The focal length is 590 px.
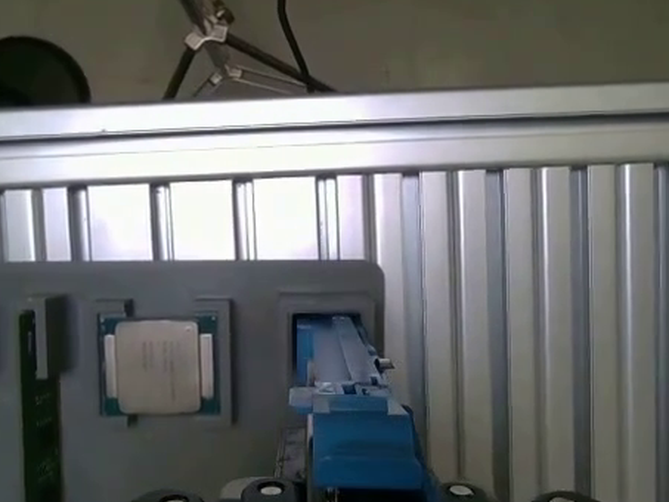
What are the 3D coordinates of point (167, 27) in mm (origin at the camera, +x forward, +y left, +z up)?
(1076, 309, 414)

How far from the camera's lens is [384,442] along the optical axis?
0.122 metres

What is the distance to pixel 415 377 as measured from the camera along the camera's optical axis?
0.285 metres

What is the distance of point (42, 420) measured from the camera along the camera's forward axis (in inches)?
9.74

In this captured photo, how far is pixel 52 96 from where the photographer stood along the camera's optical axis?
39.67 inches

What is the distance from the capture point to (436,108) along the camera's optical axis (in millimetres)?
295

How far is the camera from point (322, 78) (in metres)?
1.087

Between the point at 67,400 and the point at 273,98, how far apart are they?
175mm

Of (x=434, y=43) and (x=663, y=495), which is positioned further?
(x=434, y=43)

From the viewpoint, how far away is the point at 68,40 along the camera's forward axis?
106.3 cm

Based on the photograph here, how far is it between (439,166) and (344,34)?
880 millimetres

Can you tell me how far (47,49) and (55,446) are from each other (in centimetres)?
95.9

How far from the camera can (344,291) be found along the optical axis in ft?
0.859

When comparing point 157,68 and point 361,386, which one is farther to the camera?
point 157,68

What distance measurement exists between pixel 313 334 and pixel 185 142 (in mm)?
126

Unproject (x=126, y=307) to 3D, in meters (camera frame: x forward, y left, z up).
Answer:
(0.257, 0.094, -0.026)

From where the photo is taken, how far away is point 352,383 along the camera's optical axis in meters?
0.155

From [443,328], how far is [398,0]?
3.163 feet

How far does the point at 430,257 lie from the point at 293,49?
852 millimetres

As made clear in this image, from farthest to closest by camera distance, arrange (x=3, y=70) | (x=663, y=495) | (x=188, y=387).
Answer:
(x=3, y=70) > (x=663, y=495) > (x=188, y=387)

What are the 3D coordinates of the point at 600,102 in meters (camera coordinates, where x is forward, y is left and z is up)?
(0.300, -0.131, 0.073)

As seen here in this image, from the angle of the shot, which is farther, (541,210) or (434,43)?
(434,43)

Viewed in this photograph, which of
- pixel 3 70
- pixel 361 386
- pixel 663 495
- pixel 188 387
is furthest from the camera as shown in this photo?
pixel 3 70
